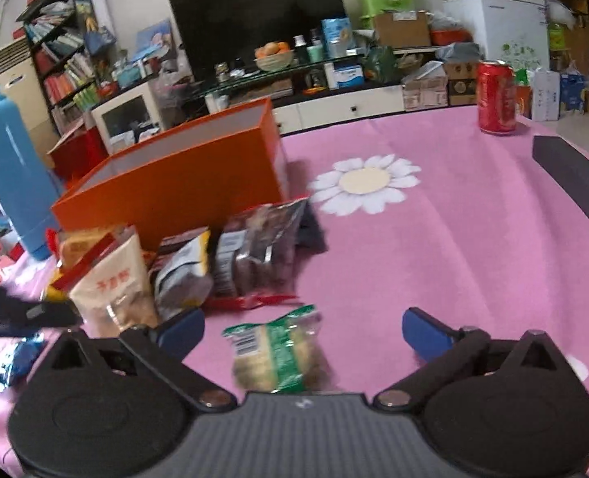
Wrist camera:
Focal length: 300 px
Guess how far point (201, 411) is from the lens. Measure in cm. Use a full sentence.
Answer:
The distance from the camera to point (201, 411) comes out to 5.4 centimetres.
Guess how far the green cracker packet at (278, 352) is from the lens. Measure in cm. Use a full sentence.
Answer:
The distance from the camera to the green cracker packet at (278, 352) comes out to 16.2 centimetres.
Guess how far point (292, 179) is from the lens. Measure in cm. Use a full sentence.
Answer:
The distance from the camera to point (292, 179) comes out to 38.9 centimetres.
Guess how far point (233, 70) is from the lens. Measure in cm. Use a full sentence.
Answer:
The distance from the camera to point (233, 70) comes out to 151.9 centimetres.
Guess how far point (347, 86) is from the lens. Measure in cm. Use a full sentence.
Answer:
The distance from the camera to point (347, 86) comes out to 143.4 centimetres.
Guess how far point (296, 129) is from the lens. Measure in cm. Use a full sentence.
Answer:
The distance from the camera to point (296, 129) comes out to 155.1 centimetres.
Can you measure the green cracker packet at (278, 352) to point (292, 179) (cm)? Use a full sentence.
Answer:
The 3D distance between the green cracker packet at (278, 352) and point (292, 179) comes to 26.6 centimetres.
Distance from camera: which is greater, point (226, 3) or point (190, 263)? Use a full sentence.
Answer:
Between point (226, 3) and point (190, 263), the one lying at greater depth is point (226, 3).
